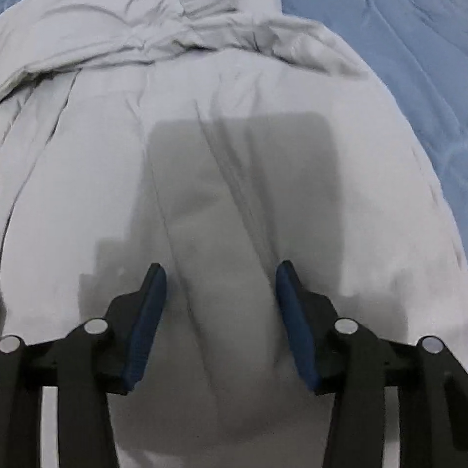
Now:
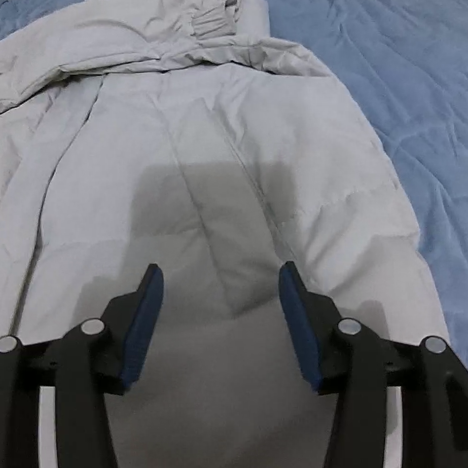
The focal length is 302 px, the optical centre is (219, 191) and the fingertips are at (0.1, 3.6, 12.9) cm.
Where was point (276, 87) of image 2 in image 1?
[294, 85]
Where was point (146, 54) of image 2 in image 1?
[126, 43]
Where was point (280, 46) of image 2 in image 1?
[296, 25]
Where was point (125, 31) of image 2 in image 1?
[101, 16]
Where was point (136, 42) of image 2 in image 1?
[115, 29]
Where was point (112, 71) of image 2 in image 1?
[86, 66]
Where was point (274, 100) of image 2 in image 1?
[294, 108]
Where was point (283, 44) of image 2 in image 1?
[300, 24]
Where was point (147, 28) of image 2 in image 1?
[128, 10]
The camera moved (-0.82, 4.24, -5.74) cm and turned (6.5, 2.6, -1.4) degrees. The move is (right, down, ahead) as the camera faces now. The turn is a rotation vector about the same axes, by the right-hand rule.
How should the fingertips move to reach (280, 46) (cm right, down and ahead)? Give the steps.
In image 1: (296, 25)
Lens distortion: significant, but it mostly cancels in the depth
Without the rotation = (296, 25) rotated by (-6.5, -2.6, 1.4) degrees = (281, 70)
Parallax in y = 70 − 46 = 24 px
Pixels from centre = 70 − 191 = -121 px
Depth = (focal length × move down − pixels from centre × move ahead) ÷ parallax = (302 × 4.24 − (-121) × (-5.74)) ÷ 24 = (1280.48 − 694.54) ÷ 24 = 585.94 ÷ 24 = 24.4 cm
Right of the camera ≈ 5.5 cm
Down from the camera ≈ -13.0 cm
From the fingertips = (right, down, depth) − fingertips = (5.5, -13.0, 24.4) − (0.1, 3.6, 12.9) = (5.4, -16.6, 11.5) cm
Between the fingers? no
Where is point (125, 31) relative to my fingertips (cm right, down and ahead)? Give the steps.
In image 1: (101, 16)
Lens distortion: too large to triangulate
Estimated depth ≈ 26.8 cm
Right of the camera ≈ -9.7 cm
Down from the camera ≈ -16.5 cm
From the fingertips = (right, down, depth) − fingertips = (-9.7, -16.5, 26.8) − (0.1, 3.6, 12.9) = (-9.8, -20.1, 13.9) cm
Between the fingers? no
